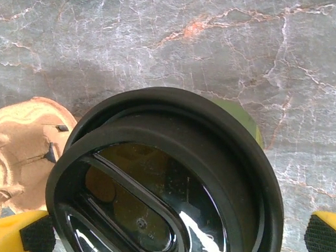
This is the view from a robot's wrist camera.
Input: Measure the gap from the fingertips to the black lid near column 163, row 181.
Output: About 23 millimeters
